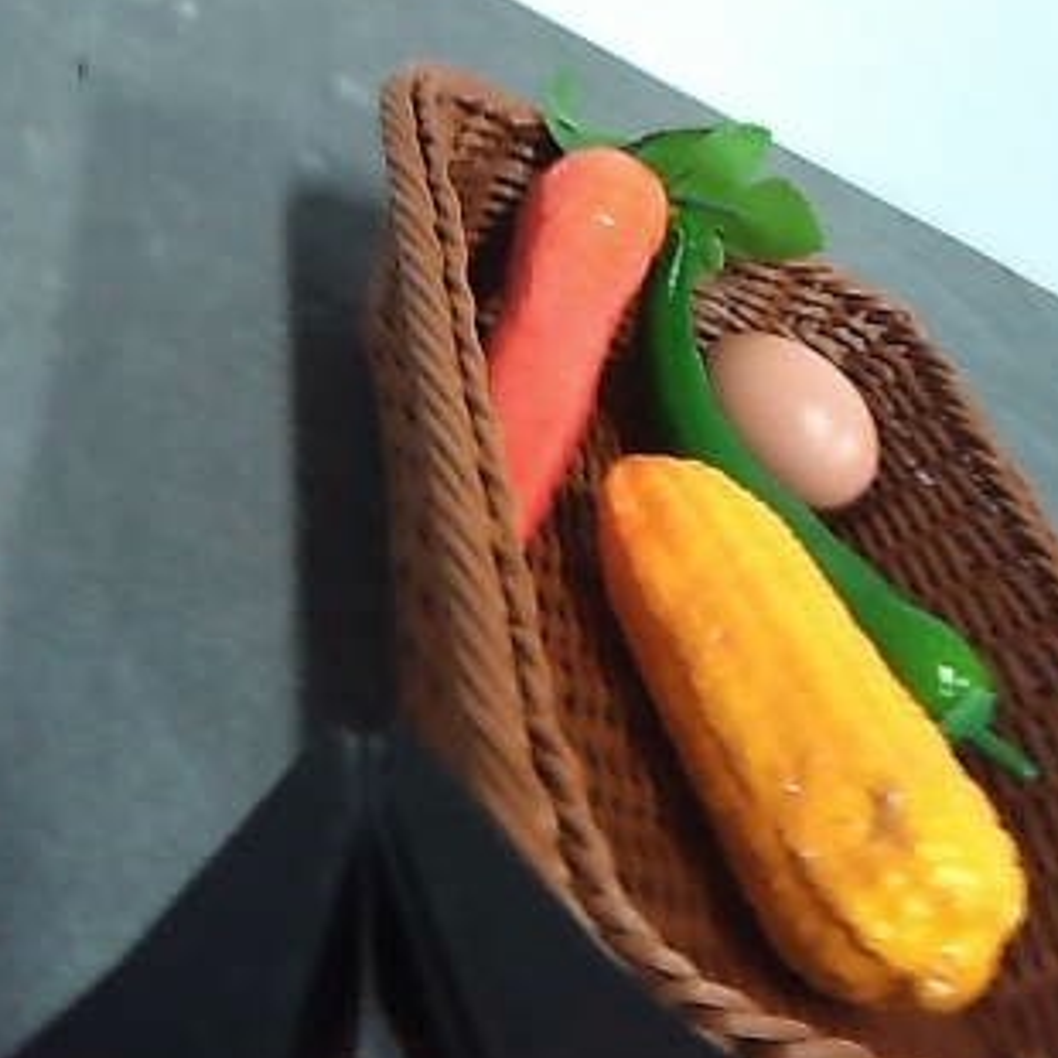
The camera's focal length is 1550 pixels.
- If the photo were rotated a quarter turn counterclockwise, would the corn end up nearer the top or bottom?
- top
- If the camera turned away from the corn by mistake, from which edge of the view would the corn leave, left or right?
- right
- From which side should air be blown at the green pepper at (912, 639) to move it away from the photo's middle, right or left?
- left
